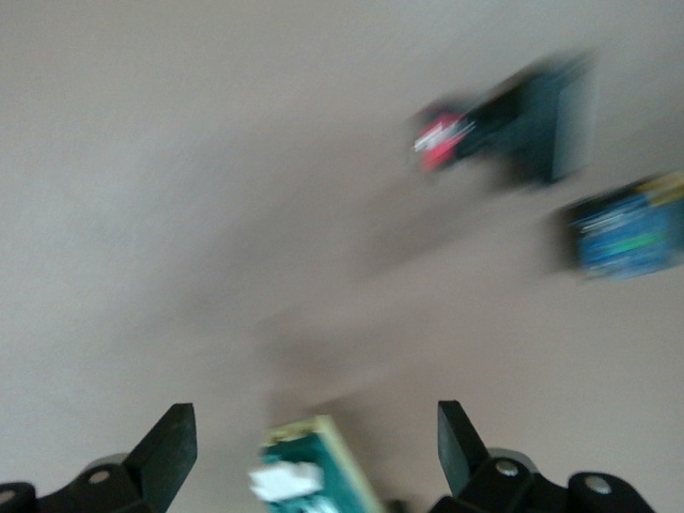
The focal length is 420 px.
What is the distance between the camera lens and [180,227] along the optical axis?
23.1 cm

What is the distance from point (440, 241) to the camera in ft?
0.724

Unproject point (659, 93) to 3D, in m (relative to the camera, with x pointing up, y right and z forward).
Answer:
(0.074, 0.142, 0.184)

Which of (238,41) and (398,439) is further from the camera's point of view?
(398,439)

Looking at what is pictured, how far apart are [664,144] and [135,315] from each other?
302 millimetres

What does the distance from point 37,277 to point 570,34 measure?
1.036ft

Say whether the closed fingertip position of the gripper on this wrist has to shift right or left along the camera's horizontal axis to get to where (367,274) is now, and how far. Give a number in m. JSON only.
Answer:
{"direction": "right", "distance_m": 0.023}

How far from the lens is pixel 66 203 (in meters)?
0.231

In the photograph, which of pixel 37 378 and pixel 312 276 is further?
pixel 37 378

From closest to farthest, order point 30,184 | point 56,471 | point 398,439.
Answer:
point 30,184
point 398,439
point 56,471

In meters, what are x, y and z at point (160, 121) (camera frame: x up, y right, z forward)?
(0.069, -0.093, 0.208)

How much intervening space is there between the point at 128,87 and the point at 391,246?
155 millimetres

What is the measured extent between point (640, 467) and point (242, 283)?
0.288 metres

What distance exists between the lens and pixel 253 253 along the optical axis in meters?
0.234

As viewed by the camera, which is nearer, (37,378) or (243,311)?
(243,311)

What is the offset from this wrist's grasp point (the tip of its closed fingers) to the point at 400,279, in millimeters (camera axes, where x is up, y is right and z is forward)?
(48, 42, 69)

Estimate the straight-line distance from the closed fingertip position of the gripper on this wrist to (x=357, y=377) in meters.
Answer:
0.102

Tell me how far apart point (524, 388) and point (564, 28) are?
19.7 centimetres

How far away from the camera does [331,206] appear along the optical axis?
0.717 feet

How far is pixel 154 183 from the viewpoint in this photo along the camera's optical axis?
22.2cm

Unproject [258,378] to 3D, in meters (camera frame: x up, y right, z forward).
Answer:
(-0.079, -0.056, 0.270)

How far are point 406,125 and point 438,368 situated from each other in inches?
5.74

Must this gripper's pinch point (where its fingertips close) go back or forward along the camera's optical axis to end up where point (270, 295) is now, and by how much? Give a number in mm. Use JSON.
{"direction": "forward", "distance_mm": 80}

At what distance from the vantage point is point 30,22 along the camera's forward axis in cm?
19.5

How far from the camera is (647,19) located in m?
0.174

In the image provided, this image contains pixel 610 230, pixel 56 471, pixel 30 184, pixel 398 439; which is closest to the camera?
pixel 610 230

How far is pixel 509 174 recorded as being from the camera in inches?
8.00
